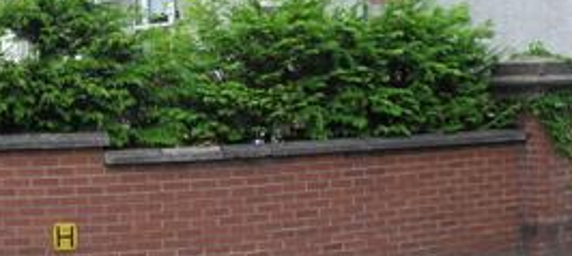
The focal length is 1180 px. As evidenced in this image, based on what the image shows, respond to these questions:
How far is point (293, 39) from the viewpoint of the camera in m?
11.1

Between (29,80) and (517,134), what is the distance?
16.6 feet

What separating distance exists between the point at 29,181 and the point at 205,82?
1.83m

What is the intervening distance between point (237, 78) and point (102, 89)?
1432 millimetres

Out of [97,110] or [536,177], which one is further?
[536,177]

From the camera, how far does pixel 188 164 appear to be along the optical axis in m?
10.6

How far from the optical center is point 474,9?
19.8 metres

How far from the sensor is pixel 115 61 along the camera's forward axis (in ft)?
35.2

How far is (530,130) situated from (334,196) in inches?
101

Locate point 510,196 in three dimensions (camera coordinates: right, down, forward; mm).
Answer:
(2391, 738, 12443)

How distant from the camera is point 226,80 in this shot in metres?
11.2

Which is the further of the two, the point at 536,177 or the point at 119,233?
the point at 536,177

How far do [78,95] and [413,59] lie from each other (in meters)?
3.37

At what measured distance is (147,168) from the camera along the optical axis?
1042 cm

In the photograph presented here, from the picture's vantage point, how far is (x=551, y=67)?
12241 mm

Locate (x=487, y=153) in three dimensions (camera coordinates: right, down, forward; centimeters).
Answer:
(209, 27, 1218)

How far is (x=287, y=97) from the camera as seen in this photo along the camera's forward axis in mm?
11094

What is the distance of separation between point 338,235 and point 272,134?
3.76 ft

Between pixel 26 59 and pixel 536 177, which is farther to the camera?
pixel 536 177

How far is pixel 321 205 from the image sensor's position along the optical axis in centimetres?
1108

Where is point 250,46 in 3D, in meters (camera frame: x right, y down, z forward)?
(-0.33, -0.77, 11.23)
